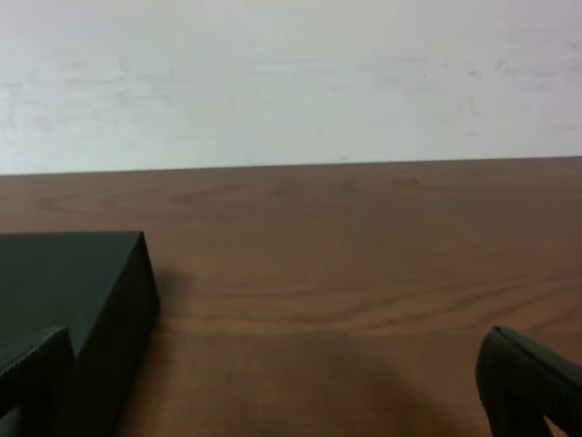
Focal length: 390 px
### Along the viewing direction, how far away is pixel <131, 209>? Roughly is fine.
About 50cm.

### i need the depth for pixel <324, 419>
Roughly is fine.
It's 26cm away.

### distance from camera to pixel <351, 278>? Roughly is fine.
That's 39cm.

